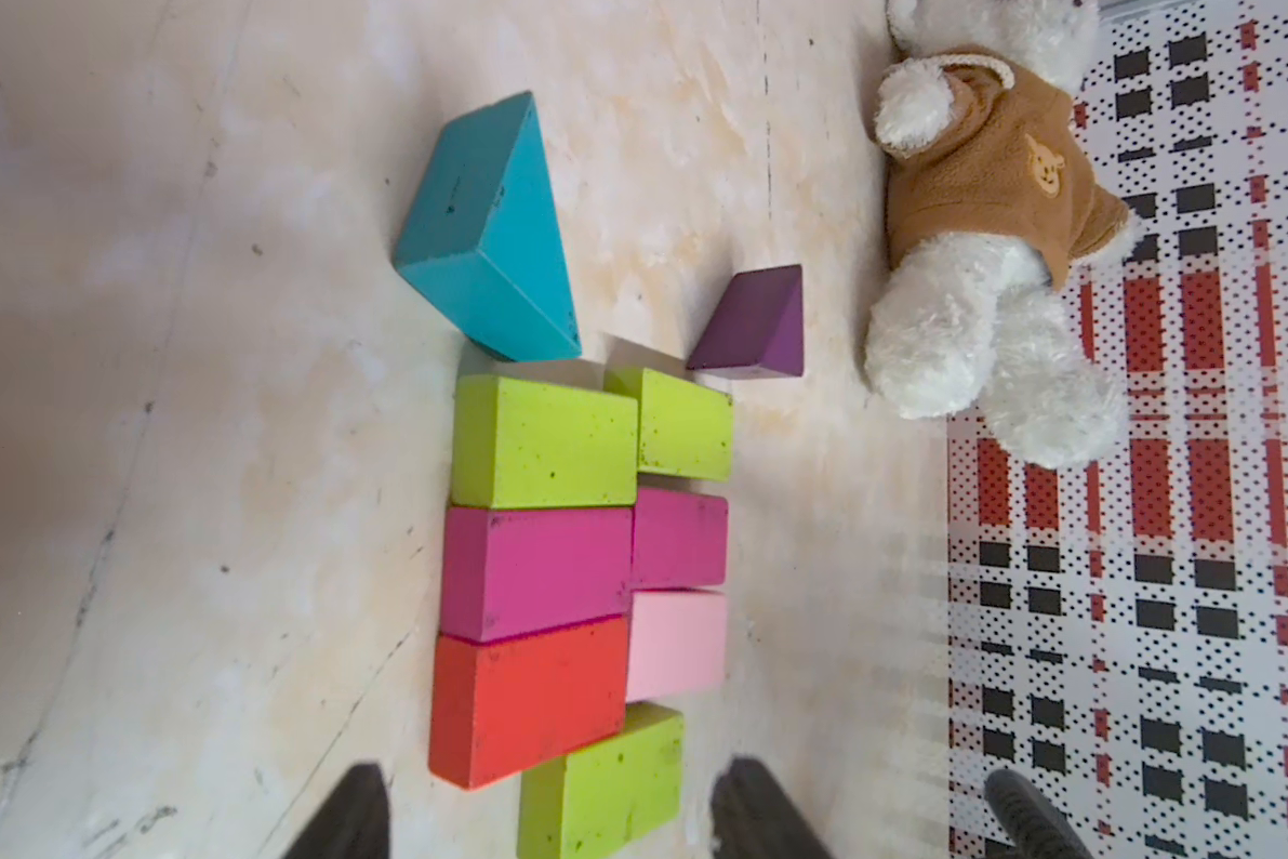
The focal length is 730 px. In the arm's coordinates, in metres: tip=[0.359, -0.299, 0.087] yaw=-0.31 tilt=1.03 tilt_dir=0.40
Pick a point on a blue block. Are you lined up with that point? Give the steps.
Blue block: at (477, 250)
Where the gripper would land if it went straight down: (255, 704)
Offset right in the image ≈ 0.026 m
Offset up in the image ≈ 0.083 m
Image right, in the arm's axes = (cos(yaw), sin(yaw)) = (cos(-0.31), sin(-0.31)) = (0.952, -0.305)
Image up, in the arm's axes = (-sin(yaw), cos(yaw)) = (0.305, 0.952)
Move = offset right × image right + offset up × image up = 0.026 × (0.952, -0.305) + 0.083 × (0.305, 0.952) = (0.050, 0.071) m
New position = tip + move = (0.359, -0.299) + (0.050, 0.071) = (0.409, -0.228) m
Distance to move = √(0.050² + 0.071²) = 0.087 m
Lined up (within 0.02 m)? 0.087 ≥ 0.02, so no
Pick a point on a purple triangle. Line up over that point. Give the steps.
Purple triangle: at (751, 345)
Where the gripper would land if it went straight down: (255, 704)
Offset right in the image ≈ 0.169 m
Offset up in the image ≈ 0.085 m
Image right, in the arm's axes = (cos(yaw), sin(yaw)) = (cos(-0.31), sin(-0.31)) = (0.952, -0.305)
Image up, in the arm's axes = (-sin(yaw), cos(yaw)) = (0.305, 0.952)
Move = offset right × image right + offset up × image up = 0.169 × (0.952, -0.305) + 0.085 × (0.305, 0.952) = (0.187, 0.029) m
New position = tip + move = (0.359, -0.299) + (0.187, 0.029) = (0.546, -0.270) m
Distance to move = √(0.187² + 0.029²) = 0.189 m
Lined up to begin with (within 0.02 m)? 0.189 ≥ 0.02, so no
